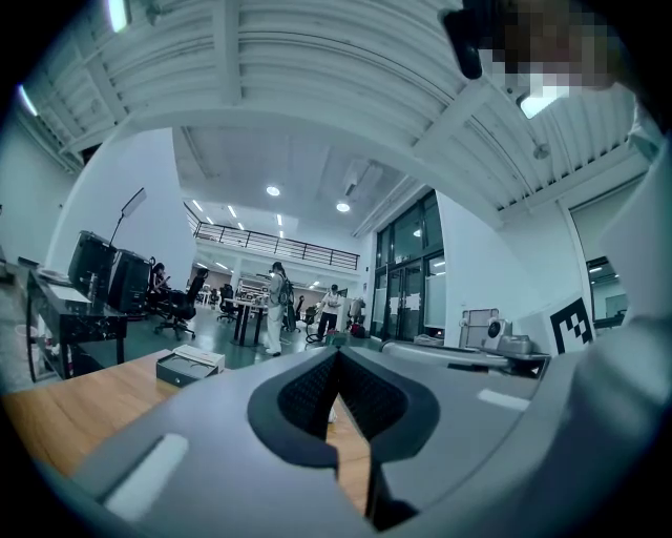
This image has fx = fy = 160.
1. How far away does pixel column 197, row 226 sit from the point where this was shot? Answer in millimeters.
5158 mm
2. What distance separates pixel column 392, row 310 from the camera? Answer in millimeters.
4670 mm
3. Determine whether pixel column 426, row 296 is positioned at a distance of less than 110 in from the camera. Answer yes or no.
no
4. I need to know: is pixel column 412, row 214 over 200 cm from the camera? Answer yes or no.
yes
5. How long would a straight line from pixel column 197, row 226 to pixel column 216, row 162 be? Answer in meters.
2.735 m
